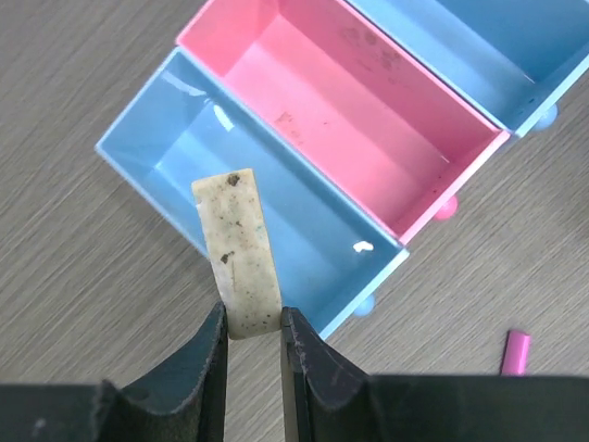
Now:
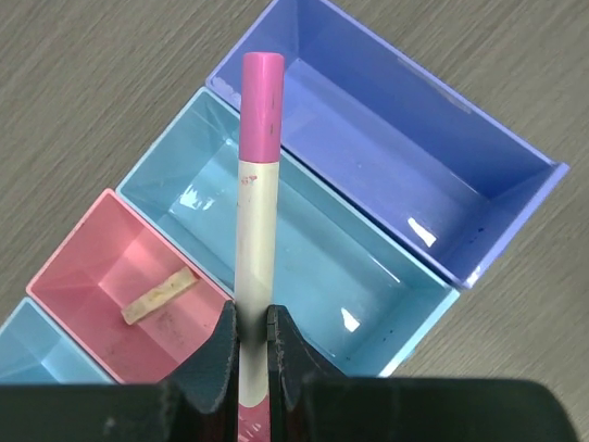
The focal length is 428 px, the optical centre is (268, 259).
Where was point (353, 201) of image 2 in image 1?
out of view
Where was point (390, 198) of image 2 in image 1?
out of view
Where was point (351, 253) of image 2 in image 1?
[477, 51]
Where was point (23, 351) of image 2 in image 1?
[150, 134]
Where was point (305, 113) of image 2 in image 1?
out of view
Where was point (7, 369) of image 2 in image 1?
[134, 152]
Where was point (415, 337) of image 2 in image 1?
[584, 64]
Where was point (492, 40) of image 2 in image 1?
out of view
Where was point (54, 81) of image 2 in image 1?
out of view
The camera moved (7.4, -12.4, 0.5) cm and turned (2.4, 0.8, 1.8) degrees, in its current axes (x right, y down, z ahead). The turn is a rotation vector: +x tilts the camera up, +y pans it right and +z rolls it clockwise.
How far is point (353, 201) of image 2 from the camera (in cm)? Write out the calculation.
In image 1: out of view, so can't triangulate
Estimated depth ≈ 21.2 cm
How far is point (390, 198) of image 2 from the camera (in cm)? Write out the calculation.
In image 1: out of view, so can't triangulate
Estimated depth ≈ 27.5 cm
